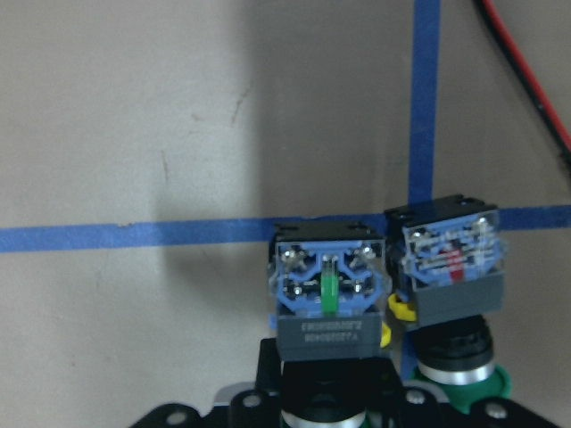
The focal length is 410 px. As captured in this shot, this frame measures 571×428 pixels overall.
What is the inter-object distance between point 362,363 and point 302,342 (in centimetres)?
2.3

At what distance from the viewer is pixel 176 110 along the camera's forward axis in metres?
0.154

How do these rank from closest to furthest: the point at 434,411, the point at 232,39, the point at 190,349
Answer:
the point at 434,411, the point at 232,39, the point at 190,349

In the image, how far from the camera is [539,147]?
16.7cm

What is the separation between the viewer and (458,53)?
0.156m

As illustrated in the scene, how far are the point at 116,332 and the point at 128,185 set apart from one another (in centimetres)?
6.4

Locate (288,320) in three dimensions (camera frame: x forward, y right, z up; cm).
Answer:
(14.1, 0.0, -3.6)

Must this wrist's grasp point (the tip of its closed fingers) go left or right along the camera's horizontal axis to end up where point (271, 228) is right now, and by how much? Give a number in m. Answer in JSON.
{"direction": "left", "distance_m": 0.019}

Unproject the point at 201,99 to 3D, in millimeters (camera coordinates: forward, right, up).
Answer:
(154, -32, 43)

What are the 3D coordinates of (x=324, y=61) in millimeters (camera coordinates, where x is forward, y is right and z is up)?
(154, 13, 57)

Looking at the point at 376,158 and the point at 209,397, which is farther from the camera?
the point at 209,397

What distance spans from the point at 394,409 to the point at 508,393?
0.244 ft

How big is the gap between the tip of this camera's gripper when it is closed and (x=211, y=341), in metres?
0.049

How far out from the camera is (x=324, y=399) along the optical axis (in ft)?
0.446

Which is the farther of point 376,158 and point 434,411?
point 376,158

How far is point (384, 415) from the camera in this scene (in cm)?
11.4

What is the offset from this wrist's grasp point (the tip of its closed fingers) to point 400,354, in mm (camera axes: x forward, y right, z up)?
(26, 38, -5)

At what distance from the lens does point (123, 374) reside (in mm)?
179

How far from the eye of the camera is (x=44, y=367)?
0.176 m

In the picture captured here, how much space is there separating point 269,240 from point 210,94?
6.1cm

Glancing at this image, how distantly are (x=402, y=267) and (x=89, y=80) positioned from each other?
13.1 centimetres

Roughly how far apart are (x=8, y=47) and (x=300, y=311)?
0.454 ft

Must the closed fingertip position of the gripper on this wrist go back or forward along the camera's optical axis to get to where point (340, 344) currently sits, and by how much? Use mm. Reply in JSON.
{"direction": "back", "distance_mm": 18}

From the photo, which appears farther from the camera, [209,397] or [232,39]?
[209,397]

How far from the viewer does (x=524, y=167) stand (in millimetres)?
169

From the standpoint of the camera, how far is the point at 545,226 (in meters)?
0.176

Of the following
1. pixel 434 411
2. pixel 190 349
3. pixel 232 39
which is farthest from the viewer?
pixel 190 349
